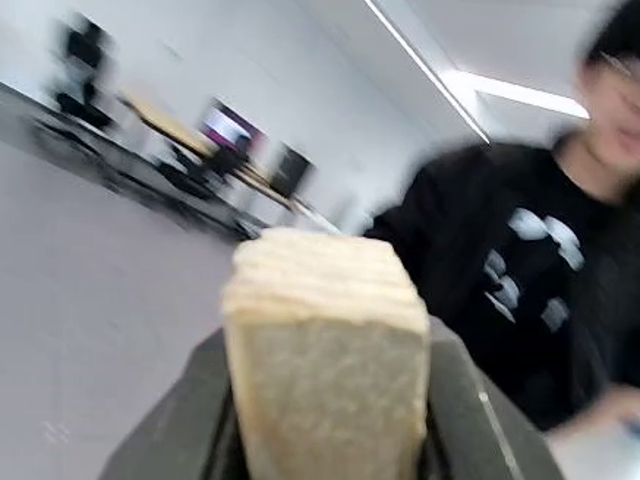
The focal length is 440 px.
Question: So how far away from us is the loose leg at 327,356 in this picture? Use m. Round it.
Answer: 0.05

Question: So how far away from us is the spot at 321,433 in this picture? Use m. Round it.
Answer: 0.06

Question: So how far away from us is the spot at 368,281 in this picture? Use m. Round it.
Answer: 0.06

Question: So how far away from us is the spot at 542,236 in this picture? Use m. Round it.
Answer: 0.77

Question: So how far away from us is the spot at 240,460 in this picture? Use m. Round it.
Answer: 0.06

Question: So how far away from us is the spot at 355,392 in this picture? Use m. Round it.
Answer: 0.06

